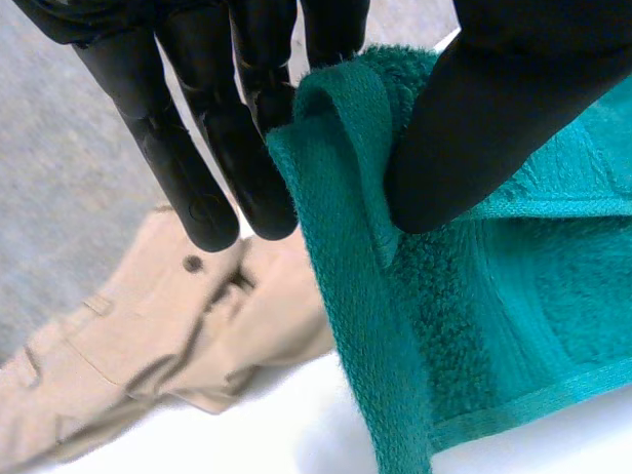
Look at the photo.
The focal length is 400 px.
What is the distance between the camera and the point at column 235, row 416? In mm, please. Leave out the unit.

307

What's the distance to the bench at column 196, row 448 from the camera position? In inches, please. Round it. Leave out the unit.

12

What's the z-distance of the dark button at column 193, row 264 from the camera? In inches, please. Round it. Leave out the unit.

14

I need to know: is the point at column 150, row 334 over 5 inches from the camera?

yes

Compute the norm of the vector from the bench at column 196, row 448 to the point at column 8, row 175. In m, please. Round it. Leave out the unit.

0.46

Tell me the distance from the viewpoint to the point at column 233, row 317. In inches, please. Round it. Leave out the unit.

13

